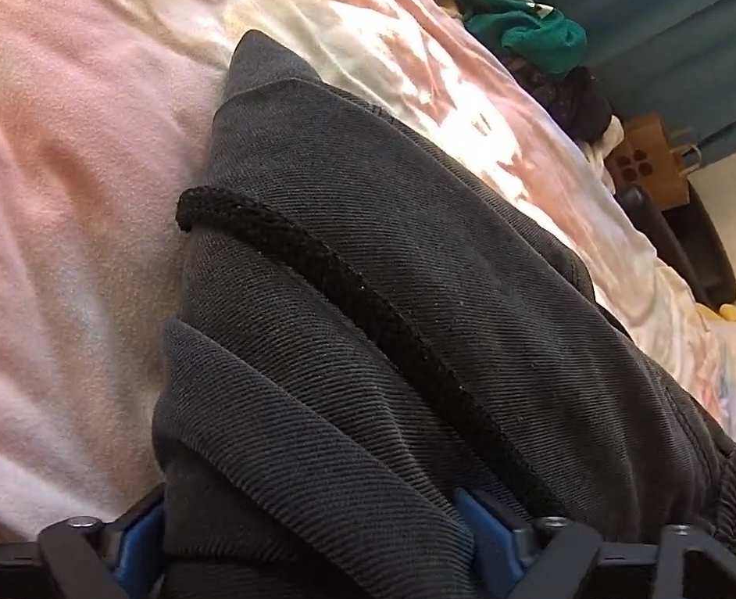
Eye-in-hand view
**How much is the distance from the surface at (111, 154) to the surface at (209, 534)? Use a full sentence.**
The distance separating the surface at (111, 154) and the surface at (209, 534) is roughly 12.9 centimeters.

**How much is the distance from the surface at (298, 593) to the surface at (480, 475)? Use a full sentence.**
The distance separating the surface at (298, 593) and the surface at (480, 475) is roughly 4.9 centimeters.

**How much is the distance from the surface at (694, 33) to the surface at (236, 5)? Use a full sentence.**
The distance separating the surface at (694, 33) and the surface at (236, 5) is roughly 186.6 centimeters.

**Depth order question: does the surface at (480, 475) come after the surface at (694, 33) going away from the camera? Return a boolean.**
False

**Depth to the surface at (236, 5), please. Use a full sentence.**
From where the picture was taken, the surface at (236, 5) is about 28.0 centimeters away.

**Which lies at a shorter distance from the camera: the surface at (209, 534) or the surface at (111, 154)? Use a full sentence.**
Comparing the surface at (209, 534) and the surface at (111, 154), the smaller distance from the camera belongs to the surface at (209, 534).

